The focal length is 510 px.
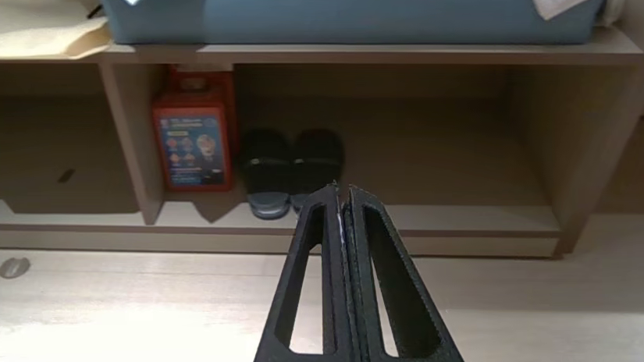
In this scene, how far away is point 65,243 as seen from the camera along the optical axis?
0.999 metres

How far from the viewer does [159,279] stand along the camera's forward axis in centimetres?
95.8

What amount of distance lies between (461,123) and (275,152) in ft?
1.540

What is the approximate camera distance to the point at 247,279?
96.3 centimetres

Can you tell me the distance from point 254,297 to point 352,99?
2.027ft

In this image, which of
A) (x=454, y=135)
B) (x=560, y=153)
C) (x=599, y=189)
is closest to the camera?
(x=599, y=189)

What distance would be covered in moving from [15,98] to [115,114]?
2.327 ft

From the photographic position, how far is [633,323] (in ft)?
2.972

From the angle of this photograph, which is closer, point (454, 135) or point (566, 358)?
point (566, 358)

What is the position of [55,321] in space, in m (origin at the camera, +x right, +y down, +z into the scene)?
(-0.486, 0.253, 0.878)

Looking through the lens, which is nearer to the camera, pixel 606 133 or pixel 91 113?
pixel 606 133

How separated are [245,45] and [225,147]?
0.268 m

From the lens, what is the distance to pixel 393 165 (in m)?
1.128

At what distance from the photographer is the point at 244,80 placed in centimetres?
132.6

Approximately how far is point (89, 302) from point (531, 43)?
2.836 ft

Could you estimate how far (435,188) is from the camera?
107.5 cm

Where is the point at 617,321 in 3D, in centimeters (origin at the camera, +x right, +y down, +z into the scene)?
(52.4, 25.2, 90.8)

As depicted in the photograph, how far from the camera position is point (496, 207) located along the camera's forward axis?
103.1 cm

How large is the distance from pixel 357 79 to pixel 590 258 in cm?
67.8

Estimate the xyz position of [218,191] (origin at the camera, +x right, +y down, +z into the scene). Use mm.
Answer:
(-215, 22, 1046)

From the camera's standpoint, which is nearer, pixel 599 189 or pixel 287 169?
pixel 599 189

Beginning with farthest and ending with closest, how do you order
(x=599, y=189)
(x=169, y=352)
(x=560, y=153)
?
(x=560, y=153) → (x=599, y=189) → (x=169, y=352)

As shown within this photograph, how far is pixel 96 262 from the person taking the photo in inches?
38.93
